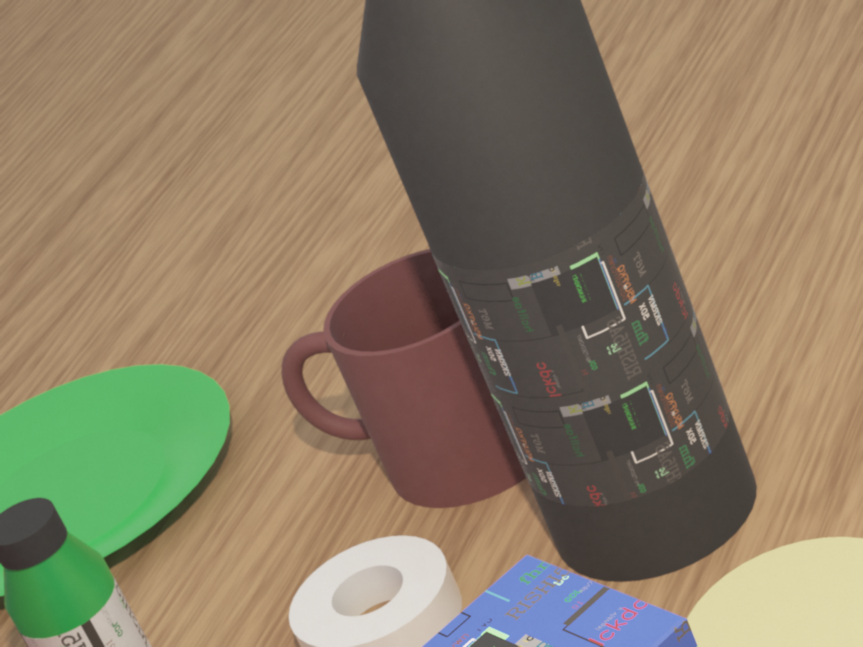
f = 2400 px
Query: Tell me how far it is between the mug at (410, 387) and point (764, 344). Report lengths in centimetres. Tell me briefly.
Result: Straight-line distance, the mug at (410, 387) to point (764, 344): 16.9 cm.
Query: Which has the larger depth value, point (492, 425) or point (70, 369)? Answer in a sentence.
Result: Given point (492, 425) and point (70, 369), the farther one from the lens is point (70, 369).
Query: Along the viewing direction, how far away is the mug at (410, 387)? Report lengths in centimetres. Answer in a sentence.
Result: The mug at (410, 387) lies at roughly 103.0 cm from the camera.
Query: closer one? point (304, 67) / point (764, 344)
Answer in a sentence.
Result: Checking point (304, 67) against point (764, 344), the one with less depth is point (764, 344).
Query: Estimate the camera's range to point (654, 221). Report lengths in centimetres. Answer in a sentence.
Result: In camera coordinates, point (654, 221) has a depth of 92.2 cm.
Query: Under 200 cm from the camera, point (106, 459)? True or false?
Result: true
Query: Tell me how far into the scene point (746, 599) sits, measured from the camera. Report lengths in centimetres. Answer in a sentence.
Result: In this image, the depth of point (746, 599) is roughly 74.6 cm.
